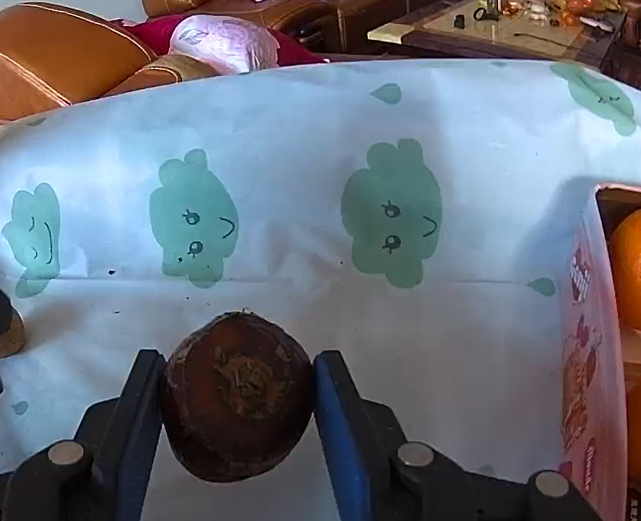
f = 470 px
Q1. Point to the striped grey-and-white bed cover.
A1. I can't tell, because I don't see any striped grey-and-white bed cover.

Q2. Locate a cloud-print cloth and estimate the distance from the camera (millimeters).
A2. (384, 328), 183 mm

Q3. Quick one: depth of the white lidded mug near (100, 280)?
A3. I don't see any white lidded mug in this image.

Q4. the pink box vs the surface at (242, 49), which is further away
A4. the surface at (242, 49)

